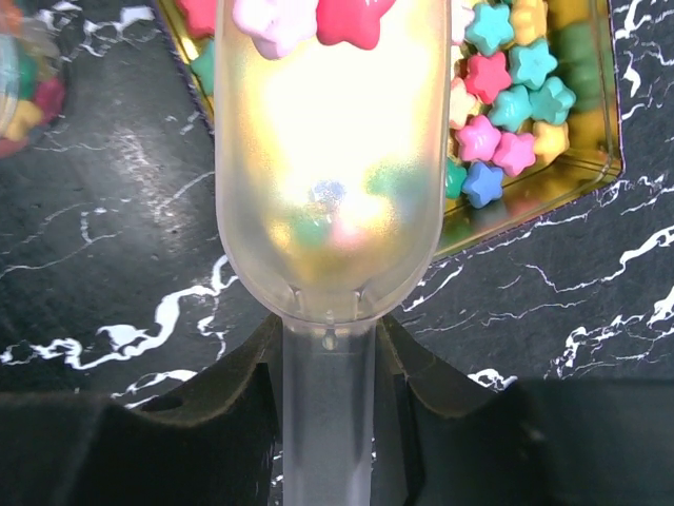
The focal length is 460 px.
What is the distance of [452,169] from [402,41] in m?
0.133

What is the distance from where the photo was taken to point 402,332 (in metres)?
0.116

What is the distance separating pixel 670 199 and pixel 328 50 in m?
0.279

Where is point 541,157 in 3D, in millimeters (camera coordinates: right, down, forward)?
(110, -51, 245)

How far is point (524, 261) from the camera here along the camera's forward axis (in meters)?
0.283

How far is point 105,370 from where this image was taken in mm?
253

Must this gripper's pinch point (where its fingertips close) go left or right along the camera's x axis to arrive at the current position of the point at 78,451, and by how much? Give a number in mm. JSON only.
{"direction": "left", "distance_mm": 16}

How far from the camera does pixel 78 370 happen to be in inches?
9.85

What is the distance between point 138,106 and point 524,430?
225mm

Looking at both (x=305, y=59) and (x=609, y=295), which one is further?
(x=609, y=295)

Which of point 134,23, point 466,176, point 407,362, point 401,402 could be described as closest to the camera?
point 401,402

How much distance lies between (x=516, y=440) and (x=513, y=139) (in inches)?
8.94

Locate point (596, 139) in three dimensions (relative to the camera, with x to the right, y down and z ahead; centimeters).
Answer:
(12.8, -5.6, 22.5)

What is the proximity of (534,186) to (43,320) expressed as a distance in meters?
0.270

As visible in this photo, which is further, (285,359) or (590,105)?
(590,105)

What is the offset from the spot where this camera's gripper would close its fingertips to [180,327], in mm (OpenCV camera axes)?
(-85, 21, 105)

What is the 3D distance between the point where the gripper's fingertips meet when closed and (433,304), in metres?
0.145

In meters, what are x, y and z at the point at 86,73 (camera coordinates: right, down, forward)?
(-0.113, -0.081, 0.205)

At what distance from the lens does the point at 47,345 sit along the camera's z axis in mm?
242

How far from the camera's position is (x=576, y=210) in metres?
0.278

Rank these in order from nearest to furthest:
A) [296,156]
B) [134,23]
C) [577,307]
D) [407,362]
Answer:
[407,362] → [296,156] → [134,23] → [577,307]

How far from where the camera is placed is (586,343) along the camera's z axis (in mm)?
315

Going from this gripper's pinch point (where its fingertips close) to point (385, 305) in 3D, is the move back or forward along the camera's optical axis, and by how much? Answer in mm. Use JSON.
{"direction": "back", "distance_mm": 29}

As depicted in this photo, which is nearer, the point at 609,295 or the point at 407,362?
the point at 407,362

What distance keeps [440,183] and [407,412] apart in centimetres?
6.9

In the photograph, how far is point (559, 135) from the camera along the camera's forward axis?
9.45 inches

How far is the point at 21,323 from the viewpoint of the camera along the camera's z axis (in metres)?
0.236
